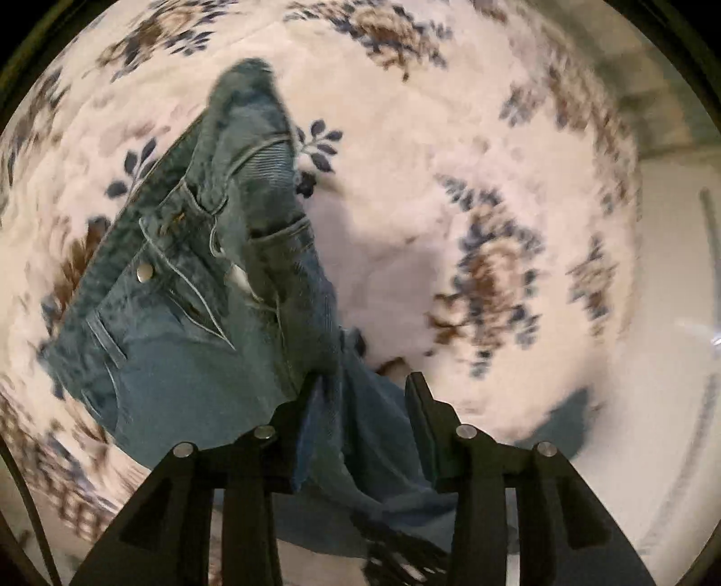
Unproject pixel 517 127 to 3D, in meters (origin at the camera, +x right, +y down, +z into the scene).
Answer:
(0.287, -0.329, 0.372)

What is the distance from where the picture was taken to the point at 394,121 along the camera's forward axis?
301mm

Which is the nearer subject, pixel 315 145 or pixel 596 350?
pixel 315 145

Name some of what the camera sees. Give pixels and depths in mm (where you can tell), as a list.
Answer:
- floral bedspread (450,157): 329 mm
- frayed hem (397,554)

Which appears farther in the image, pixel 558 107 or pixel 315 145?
pixel 558 107

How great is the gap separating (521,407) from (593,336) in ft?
1.03

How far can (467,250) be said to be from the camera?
342mm

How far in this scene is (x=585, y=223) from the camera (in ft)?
1.50

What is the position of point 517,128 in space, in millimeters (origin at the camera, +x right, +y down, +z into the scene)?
(288, -326, 372)

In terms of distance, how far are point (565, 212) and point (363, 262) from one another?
1.491ft

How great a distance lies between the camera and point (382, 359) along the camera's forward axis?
30.8cm

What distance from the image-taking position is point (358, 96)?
28.4cm

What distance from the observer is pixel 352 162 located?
0.29 metres

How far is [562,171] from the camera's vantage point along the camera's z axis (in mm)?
419

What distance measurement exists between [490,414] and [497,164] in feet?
1.29

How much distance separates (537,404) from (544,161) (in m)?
0.47

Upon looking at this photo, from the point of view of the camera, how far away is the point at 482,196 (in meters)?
0.35

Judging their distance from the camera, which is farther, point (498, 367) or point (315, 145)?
point (498, 367)
